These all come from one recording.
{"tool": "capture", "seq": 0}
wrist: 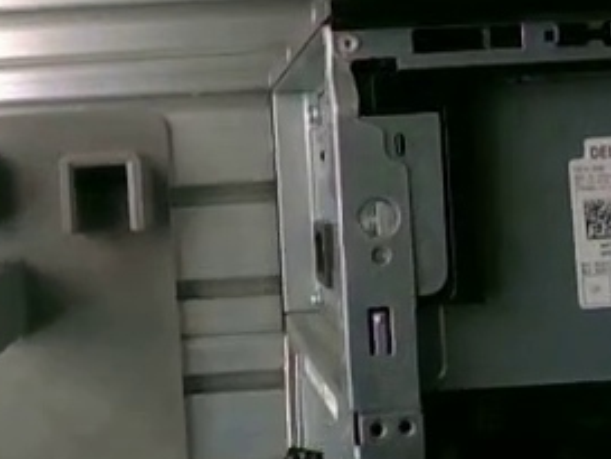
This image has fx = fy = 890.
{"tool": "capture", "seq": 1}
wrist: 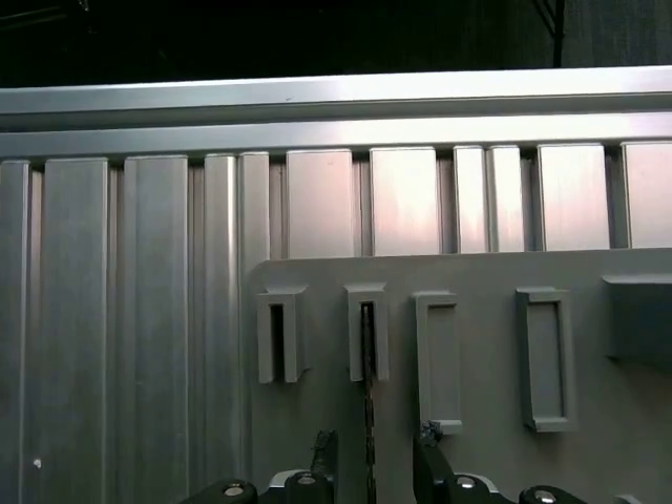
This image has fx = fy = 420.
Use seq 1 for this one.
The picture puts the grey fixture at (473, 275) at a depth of 185 mm.
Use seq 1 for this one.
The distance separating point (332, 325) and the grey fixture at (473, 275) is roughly 66 mm.
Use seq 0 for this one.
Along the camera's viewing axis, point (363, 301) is 212 mm out.
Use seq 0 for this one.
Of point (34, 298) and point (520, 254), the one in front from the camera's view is point (520, 254).
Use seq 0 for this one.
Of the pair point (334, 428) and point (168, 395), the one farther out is point (168, 395).
